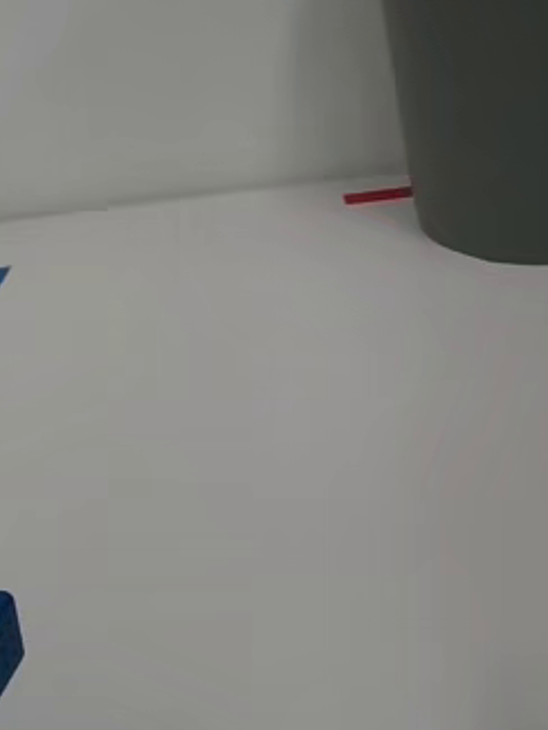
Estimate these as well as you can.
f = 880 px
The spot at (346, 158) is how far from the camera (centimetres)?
Approx. 59.9 cm.
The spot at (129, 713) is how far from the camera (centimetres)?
Approx. 24.7 cm.
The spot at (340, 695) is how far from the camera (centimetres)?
Approx. 23.9 cm.
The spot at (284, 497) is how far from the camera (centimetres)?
Approx. 31.8 cm.
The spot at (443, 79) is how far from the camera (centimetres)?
Approx. 42.3 cm.
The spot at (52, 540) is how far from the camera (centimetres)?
Approx. 31.9 cm.
